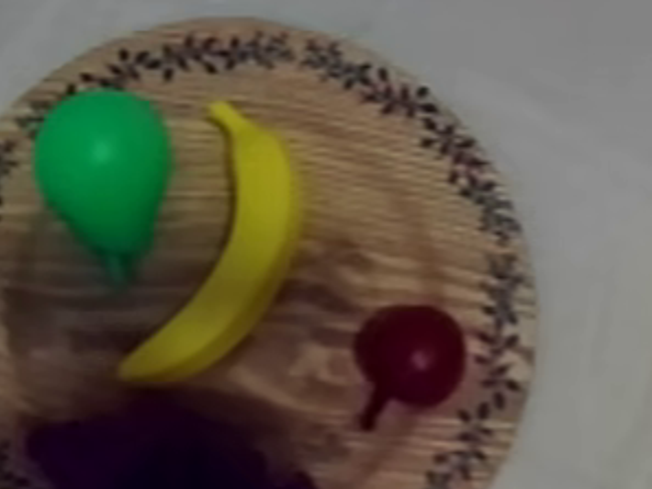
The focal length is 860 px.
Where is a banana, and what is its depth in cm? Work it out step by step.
Position in the image: (218, 319)
Opposite edges: (183, 378), (268, 131)
Span in the image = sqrt((268 - 183)^2 + (378 - 131)^2) = 261 px
Physical span: about 12.4 cm
Depth = focal length * physical span / span in the image = 860 * 12.4 / 261 = 40.9 cm
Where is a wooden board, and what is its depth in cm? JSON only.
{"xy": [411, 235], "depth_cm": 41.9}
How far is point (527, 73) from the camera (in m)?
0.439
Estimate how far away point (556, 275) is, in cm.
42.0
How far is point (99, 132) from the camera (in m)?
0.375
